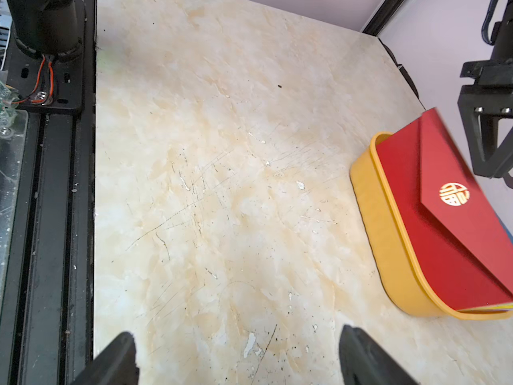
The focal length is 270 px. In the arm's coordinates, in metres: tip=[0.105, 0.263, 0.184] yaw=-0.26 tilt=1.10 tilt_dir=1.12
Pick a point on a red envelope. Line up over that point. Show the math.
Red envelope: pixel (472, 267)
Spot straight below the gripper: (170, 370)
Error right in the image ≈ 0.288 m
Error up in the image ≈ 0.089 m
Image right, in the arm's axes = (cos(yaw), sin(yaw)) = (cos(-0.26), sin(-0.26)) = (0.966, -0.257)
Image up, in the arm's axes = (-sin(yaw), cos(yaw)) = (0.257, 0.966)
Move = error right × image right + error up × image up = 0.288 × (0.966, -0.257) + 0.089 × (0.257, 0.966) = (0.301, 0.012) m
Goal = tip + move = (0.105, 0.263) + (0.301, 0.012) = (0.406, 0.275) m
Distance to move = √(0.301² + 0.012²) = 0.301 m
Lined up to begin with (within 0.02 m)? 0.301 ≥ 0.02, so no
